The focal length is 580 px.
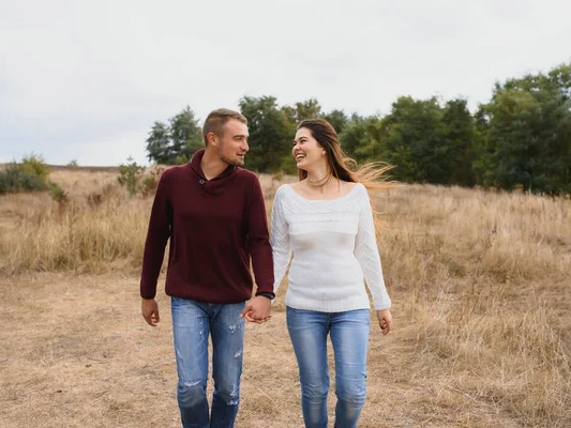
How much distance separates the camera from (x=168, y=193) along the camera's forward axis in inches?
112

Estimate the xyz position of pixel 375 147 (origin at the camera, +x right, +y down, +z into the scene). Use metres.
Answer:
(7.37, -5.49, 47.37)

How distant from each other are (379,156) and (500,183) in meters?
13.1

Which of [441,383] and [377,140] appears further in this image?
[377,140]

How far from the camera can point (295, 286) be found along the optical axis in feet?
9.15

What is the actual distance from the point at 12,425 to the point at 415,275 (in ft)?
17.7

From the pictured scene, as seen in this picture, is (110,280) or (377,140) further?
(377,140)

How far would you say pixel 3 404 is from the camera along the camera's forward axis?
4268 mm

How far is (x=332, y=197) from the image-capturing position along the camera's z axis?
287cm

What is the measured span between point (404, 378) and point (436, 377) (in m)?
0.26

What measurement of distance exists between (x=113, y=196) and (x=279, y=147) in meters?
26.2

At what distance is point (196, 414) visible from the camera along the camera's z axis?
2697 millimetres

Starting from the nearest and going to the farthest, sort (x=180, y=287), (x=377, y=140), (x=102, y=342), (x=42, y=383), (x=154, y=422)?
1. (x=180, y=287)
2. (x=154, y=422)
3. (x=42, y=383)
4. (x=102, y=342)
5. (x=377, y=140)

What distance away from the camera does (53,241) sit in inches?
368

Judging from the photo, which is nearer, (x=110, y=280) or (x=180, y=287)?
(x=180, y=287)

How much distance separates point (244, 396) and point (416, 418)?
1.28 meters

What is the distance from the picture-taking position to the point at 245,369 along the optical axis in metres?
5.03

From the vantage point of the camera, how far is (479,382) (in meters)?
4.46

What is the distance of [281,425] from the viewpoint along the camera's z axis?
153 inches

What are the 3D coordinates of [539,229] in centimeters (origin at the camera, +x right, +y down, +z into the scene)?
(483, 30, 1106)

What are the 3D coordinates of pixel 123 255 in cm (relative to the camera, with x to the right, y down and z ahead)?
(-272, 69, 967)

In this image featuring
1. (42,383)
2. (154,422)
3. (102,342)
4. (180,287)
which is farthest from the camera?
(102,342)

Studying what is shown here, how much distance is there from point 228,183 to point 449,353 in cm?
319
